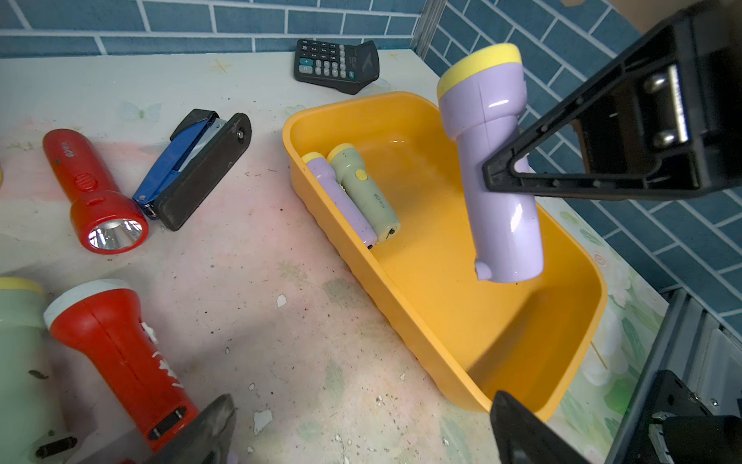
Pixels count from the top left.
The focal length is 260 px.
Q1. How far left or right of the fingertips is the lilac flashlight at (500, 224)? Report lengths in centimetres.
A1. 8.1 centimetres to the right

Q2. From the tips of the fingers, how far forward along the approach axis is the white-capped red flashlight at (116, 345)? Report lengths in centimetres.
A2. About 6.7 centimetres

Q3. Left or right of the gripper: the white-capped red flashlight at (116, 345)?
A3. Left

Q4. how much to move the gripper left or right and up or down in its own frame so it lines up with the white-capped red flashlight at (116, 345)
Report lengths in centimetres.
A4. 16.6 centimetres to the left, 4.5 centimetres down

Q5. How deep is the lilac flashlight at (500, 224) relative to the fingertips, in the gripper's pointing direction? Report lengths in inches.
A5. About 3.1 inches

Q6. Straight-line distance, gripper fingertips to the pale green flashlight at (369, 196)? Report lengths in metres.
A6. About 0.230 metres

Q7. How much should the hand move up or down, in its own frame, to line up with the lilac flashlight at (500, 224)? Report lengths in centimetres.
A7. 3.0 centimetres up

